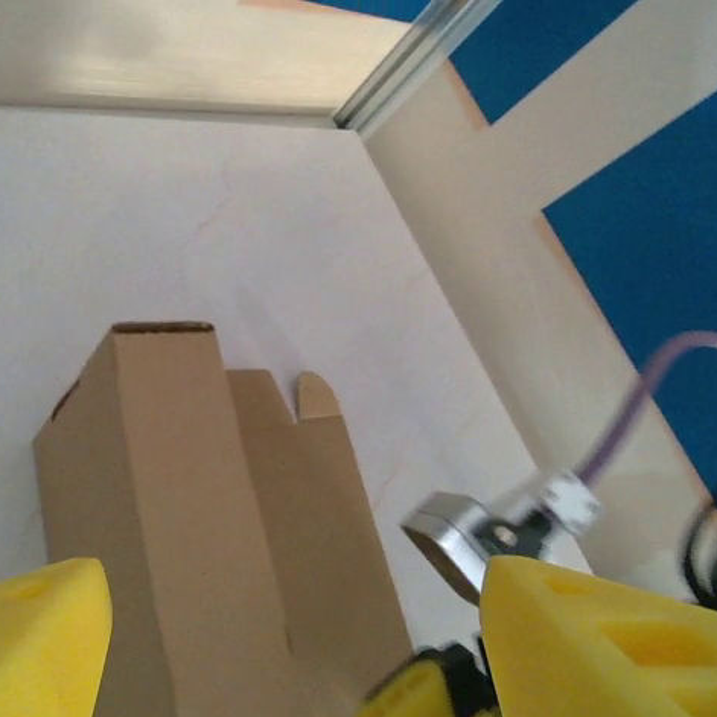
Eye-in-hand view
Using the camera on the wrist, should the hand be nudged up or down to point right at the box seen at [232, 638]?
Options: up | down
down
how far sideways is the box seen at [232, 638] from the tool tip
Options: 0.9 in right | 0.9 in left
0.9 in left
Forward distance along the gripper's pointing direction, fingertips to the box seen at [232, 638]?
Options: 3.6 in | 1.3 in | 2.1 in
3.6 in
